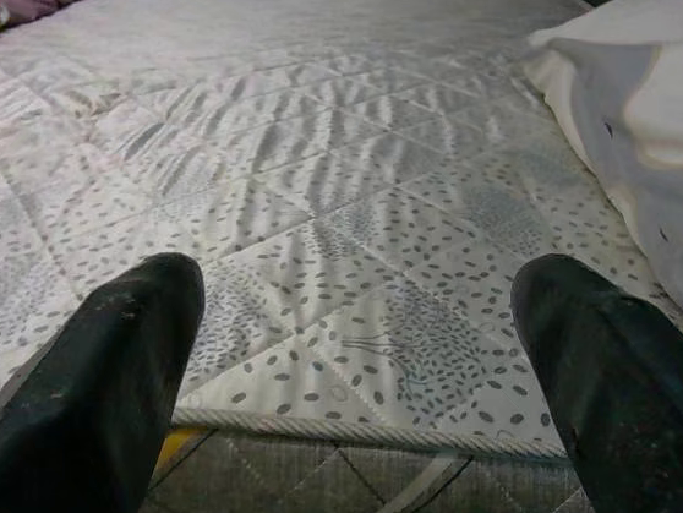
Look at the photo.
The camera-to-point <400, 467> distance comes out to 26.1 cm.
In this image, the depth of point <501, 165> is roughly 51.7 cm.
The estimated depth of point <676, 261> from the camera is 35.1 cm.
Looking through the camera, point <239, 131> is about 55.8 cm away.
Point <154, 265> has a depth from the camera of 9.0 cm.
